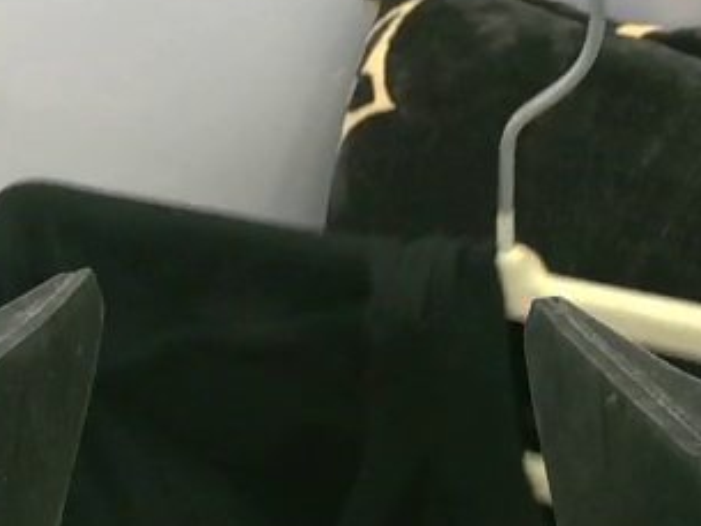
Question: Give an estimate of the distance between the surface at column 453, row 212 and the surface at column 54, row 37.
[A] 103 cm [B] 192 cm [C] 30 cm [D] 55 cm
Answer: C

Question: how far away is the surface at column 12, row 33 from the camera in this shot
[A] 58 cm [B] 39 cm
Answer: A

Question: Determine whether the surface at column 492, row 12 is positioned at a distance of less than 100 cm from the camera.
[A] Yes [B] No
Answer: A

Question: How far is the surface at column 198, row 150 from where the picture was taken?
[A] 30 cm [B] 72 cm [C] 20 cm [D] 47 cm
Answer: B

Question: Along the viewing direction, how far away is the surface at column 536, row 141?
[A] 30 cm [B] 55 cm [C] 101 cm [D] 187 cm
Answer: B

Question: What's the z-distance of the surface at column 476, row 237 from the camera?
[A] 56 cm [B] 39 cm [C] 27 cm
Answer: A

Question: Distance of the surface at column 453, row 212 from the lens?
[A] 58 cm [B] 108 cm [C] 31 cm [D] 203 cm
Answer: A

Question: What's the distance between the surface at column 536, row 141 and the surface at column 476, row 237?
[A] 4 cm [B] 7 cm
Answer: B

